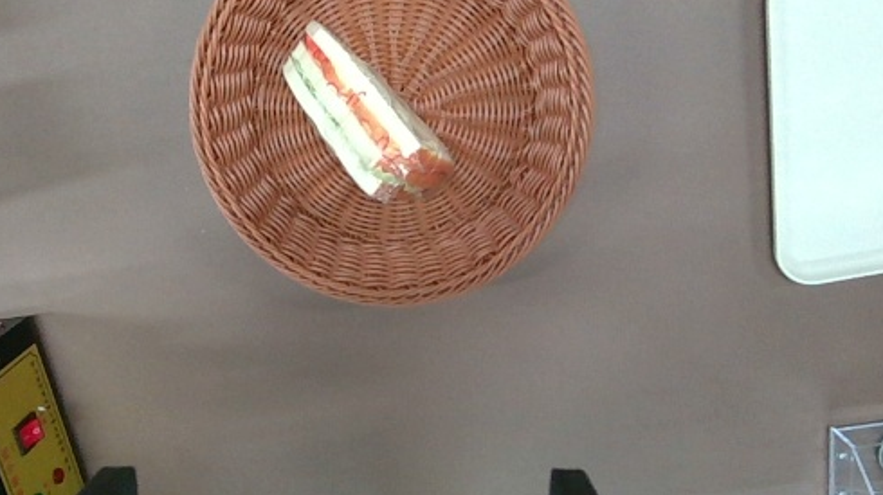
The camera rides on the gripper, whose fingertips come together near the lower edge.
Q1. How far apart are the fingertips and the triangular white-bread sandwich at (386,148)? (Unit: centimeters) Reply in plain English.
A1. I estimate 30.5 cm.

